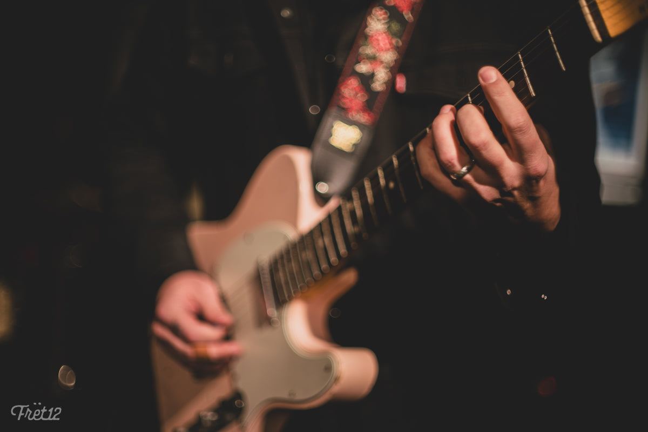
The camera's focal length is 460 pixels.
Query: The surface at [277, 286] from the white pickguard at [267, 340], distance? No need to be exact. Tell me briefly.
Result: approx 0.06 metres
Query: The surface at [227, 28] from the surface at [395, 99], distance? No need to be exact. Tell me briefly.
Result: approx 0.28 metres
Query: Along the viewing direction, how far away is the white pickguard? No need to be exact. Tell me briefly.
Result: About 0.51 metres from the camera.
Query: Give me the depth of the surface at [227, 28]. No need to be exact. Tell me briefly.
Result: Estimated at 0.65 metres.
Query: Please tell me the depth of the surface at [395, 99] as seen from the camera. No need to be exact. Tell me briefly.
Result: About 0.54 metres.
